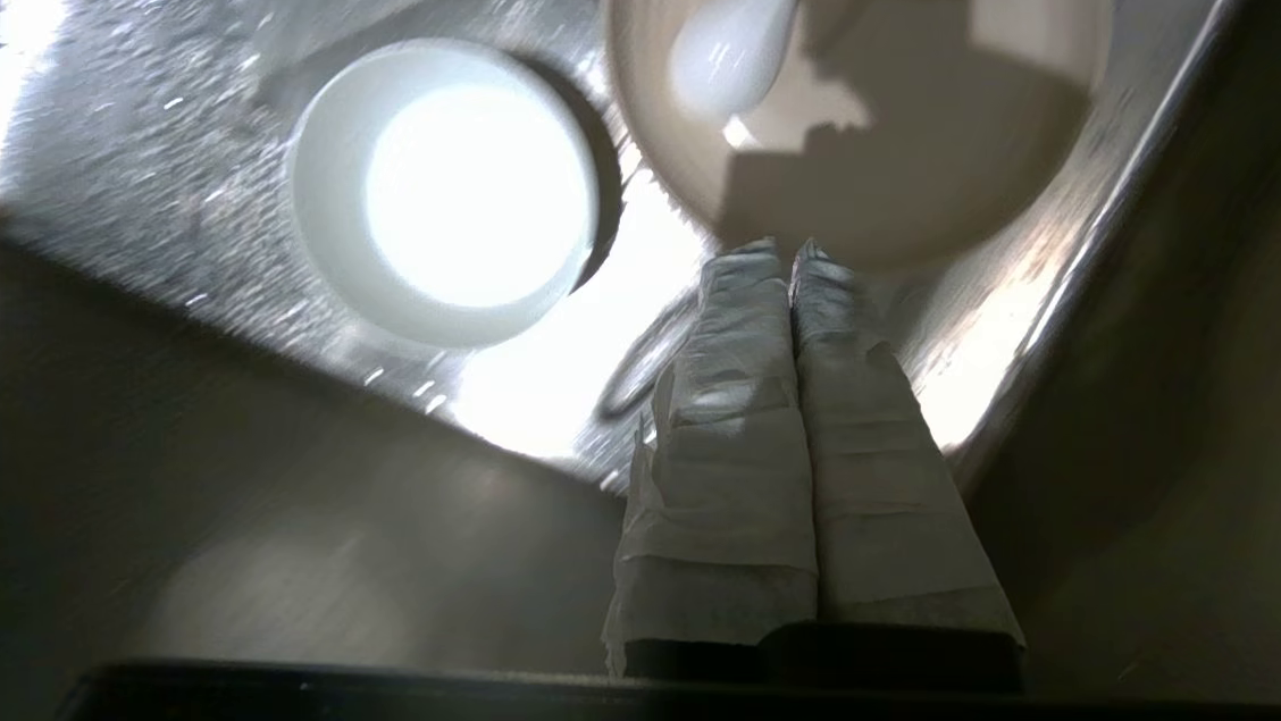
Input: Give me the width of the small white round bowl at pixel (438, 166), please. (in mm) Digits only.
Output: 130
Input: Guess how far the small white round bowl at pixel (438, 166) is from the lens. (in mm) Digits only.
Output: 317
